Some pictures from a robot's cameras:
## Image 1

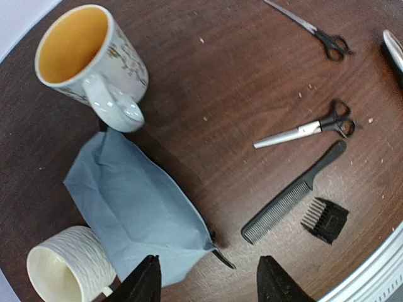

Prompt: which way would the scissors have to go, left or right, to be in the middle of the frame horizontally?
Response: left

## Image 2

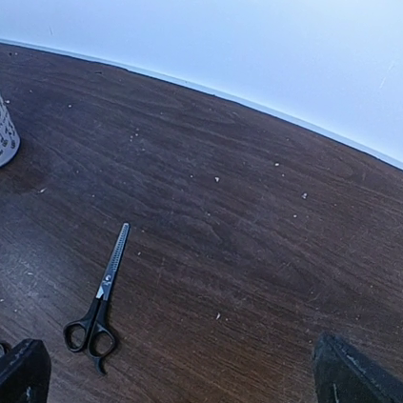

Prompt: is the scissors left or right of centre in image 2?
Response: left

